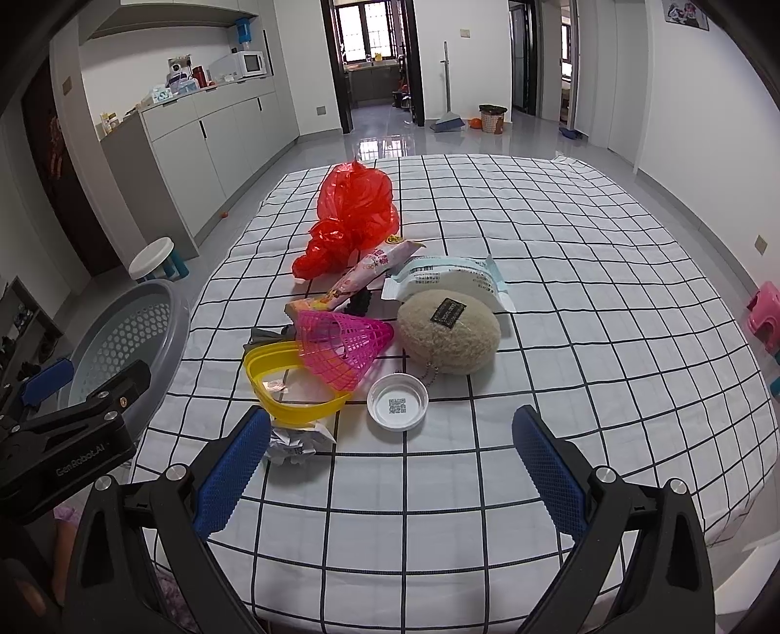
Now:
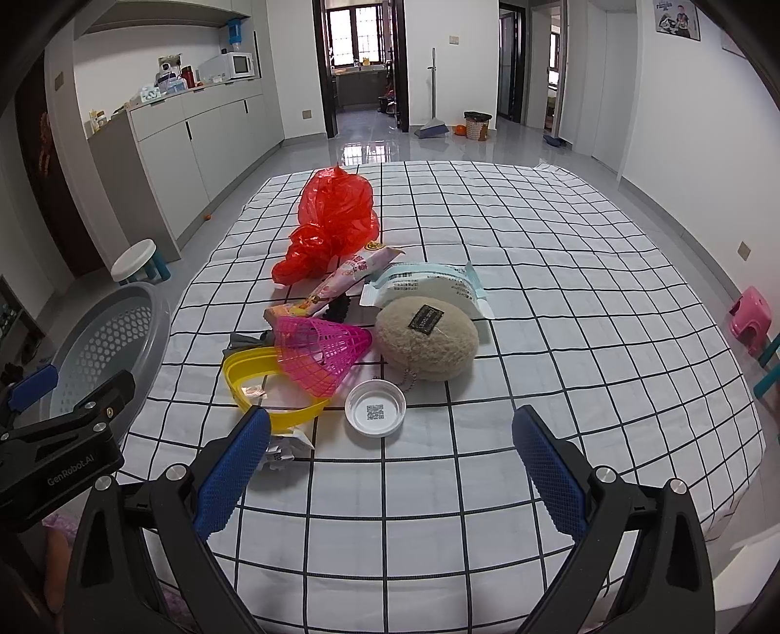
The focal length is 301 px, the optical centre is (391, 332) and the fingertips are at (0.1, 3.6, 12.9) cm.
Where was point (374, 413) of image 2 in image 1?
[396, 407]
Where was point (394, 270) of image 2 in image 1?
[415, 264]
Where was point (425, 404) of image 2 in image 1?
[447, 398]
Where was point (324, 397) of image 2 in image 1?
[346, 391]
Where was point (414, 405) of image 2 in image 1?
[436, 398]
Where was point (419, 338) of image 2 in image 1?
[441, 332]
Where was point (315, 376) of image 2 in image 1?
[337, 370]
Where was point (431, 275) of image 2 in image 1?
[452, 268]
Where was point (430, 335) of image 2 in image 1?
[452, 328]
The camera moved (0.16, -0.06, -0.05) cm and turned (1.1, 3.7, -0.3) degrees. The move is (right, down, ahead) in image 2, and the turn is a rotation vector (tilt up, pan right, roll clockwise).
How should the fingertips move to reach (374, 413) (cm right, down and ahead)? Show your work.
Same point in image 1: (396, 407)
Lens distortion: small
With the camera's turn undone = (396, 407) rotated by (-1.1, -3.7, 0.3) degrees = (376, 413)
Disparity in x = 376 − 374 = 2 px, too small to triangulate
Depth by eye ≈ 20.3 cm
Right of the camera = (x − centre x) × depth ÷ focal length = (374 − 391) × 20.3 ÷ 301 = -1.1 cm
Down from the camera = (y − centre y) × depth ÷ focal length = (413 − 332) × 20.3 ÷ 301 = 5.5 cm
From the fingertips = (right, down, depth) − fingertips = (-1.1, 5.5, 20.3) − (0.1, 3.6, 12.9) = (-1.2, 1.9, 7.4) cm
Between the fingers? no
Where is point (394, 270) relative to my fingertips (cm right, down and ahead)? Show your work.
Same point in image 1: (415, 264)
Lens distortion: small
With the camera's turn undone = (415, 264) rotated by (-1.1, -3.7, 0.3) degrees = (396, 270)
Disparity in x = 396 − 394 = 2 px, too small to triangulate
Depth by eye ≈ 24.9 cm
Right of the camera = (x − centre x) × depth ÷ focal length = (394 − 391) × 24.9 ÷ 301 = 0.2 cm
Down from the camera = (y − centre y) × depth ÷ focal length = (270 − 332) × 24.9 ÷ 301 = -5.1 cm
From the fingertips = (right, down, depth) − fingertips = (0.2, -5.1, 24.9) − (0.1, 3.6, 12.9) = (0.1, -8.7, 12.0) cm
Between the fingers? no
